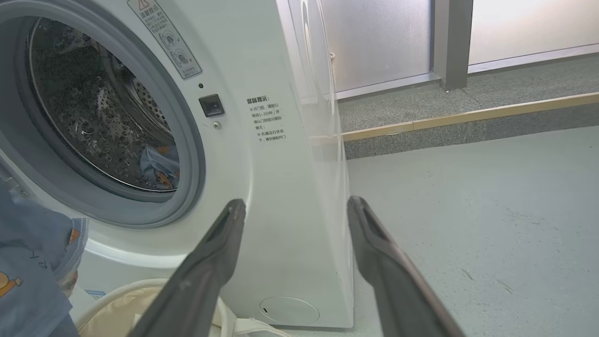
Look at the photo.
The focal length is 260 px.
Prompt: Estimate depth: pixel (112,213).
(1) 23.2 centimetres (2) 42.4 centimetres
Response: 2

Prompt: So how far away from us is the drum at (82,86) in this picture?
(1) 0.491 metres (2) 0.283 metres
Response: 1

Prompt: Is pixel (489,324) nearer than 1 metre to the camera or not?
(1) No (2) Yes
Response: 2

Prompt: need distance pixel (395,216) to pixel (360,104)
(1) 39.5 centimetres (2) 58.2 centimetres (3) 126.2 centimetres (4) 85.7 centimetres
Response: 2

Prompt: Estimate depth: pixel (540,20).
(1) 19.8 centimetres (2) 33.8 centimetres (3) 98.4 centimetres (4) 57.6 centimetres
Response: 3

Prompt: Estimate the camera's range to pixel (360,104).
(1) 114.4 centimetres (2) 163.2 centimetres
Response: 1

